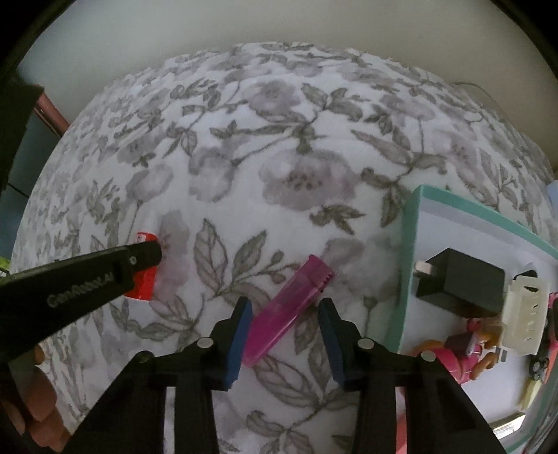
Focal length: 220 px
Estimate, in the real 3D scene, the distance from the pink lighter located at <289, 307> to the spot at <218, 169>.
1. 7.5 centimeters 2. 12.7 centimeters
2

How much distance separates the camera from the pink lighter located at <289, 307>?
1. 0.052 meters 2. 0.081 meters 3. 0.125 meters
3

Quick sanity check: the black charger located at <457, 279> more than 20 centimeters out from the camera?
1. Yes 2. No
2

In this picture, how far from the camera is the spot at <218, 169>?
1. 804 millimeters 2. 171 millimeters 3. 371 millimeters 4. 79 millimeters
2

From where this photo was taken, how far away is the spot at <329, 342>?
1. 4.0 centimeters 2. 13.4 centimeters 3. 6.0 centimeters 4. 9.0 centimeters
4

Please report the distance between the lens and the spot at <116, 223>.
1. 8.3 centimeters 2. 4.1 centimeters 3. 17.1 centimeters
3

